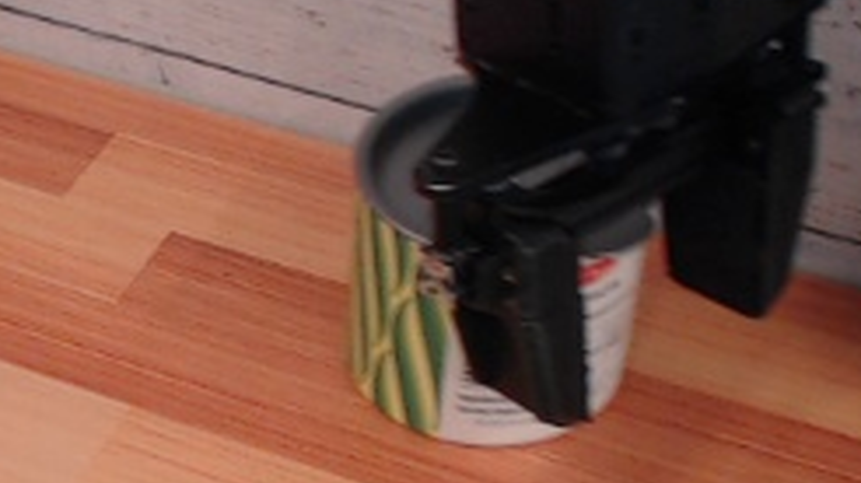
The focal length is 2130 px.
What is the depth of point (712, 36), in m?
0.409
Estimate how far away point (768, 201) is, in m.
0.440
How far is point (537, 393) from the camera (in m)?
0.427
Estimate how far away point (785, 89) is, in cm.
43.2
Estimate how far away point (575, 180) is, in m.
0.422
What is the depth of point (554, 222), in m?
0.406
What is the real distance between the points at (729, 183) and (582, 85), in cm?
6.2
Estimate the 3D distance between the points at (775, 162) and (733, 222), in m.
0.021
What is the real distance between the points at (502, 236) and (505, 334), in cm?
3.5
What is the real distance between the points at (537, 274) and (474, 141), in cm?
2.8
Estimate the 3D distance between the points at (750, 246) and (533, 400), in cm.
6.4
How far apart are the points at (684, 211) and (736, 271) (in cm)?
1.8
